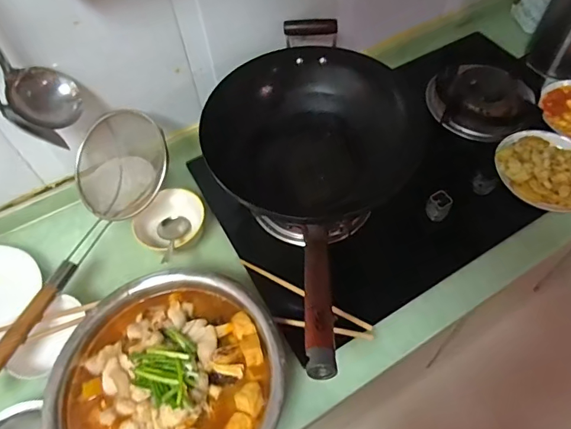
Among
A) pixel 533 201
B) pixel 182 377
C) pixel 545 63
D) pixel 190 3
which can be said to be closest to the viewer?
pixel 182 377

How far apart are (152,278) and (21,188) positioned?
321mm

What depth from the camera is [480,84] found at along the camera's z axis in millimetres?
886

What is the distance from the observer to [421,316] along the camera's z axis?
0.676 metres

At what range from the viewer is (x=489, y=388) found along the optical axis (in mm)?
1479

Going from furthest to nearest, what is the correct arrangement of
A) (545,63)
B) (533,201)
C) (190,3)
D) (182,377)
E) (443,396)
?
(443,396) > (545,63) > (533,201) > (190,3) > (182,377)

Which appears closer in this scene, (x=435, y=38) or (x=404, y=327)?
(x=404, y=327)

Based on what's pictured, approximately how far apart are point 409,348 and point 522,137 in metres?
0.453

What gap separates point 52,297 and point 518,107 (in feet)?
2.876

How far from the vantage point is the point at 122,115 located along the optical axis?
74.4 centimetres

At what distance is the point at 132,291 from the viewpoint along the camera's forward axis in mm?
644

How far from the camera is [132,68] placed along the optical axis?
70.0cm

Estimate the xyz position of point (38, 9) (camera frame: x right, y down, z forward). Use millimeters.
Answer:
(-323, -269, 571)

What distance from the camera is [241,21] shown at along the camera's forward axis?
0.735m

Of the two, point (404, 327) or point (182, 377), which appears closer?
point (182, 377)

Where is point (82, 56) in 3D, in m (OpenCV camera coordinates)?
(-0.298, -0.234, 0.647)

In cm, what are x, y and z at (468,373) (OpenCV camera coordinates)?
(60.2, 51.5, 149.5)

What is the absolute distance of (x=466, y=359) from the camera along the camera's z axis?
58.76 inches

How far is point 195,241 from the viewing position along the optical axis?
29.66 inches

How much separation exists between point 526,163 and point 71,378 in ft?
2.506

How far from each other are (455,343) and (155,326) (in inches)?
46.37

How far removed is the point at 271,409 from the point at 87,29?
0.563 metres
